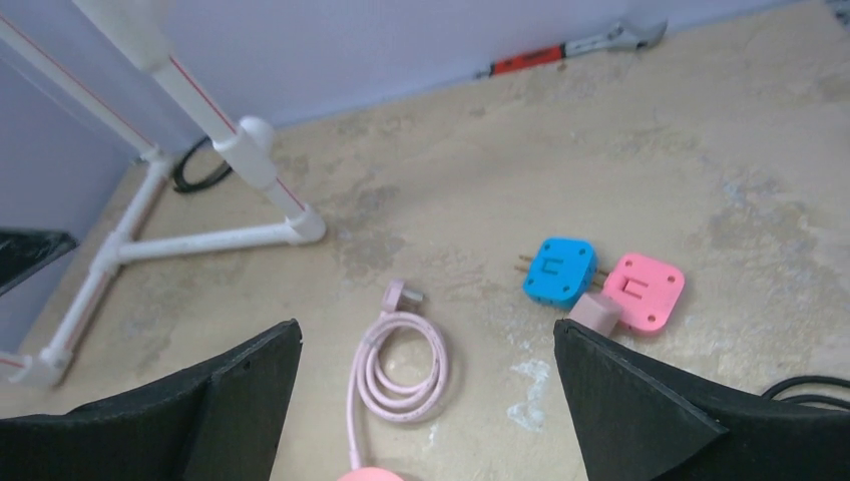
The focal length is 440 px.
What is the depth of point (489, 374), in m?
0.388
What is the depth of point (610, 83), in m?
0.528
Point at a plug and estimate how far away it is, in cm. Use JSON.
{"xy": [561, 268], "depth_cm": 39.4}
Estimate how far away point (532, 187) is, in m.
0.482
